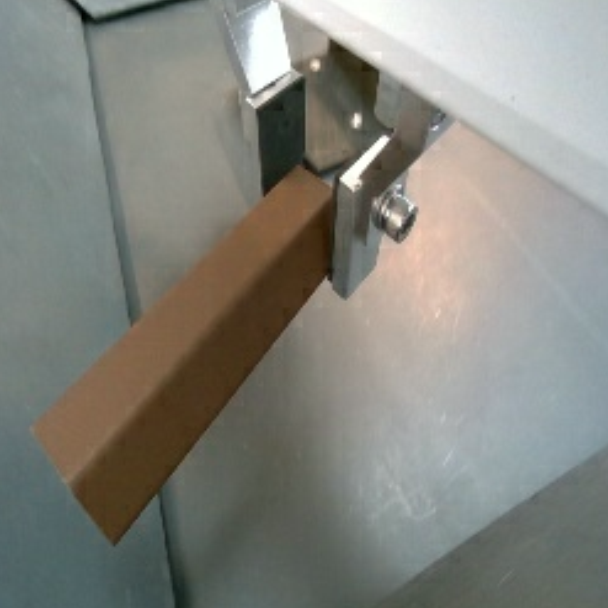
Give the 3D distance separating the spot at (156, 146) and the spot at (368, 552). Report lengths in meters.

0.281 m

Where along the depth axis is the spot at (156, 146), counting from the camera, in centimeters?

32.0 cm

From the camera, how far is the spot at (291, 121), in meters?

0.135 m

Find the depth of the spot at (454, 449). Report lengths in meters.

0.195 m

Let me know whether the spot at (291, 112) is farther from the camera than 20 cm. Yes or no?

no

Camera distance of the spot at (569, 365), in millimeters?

217 mm

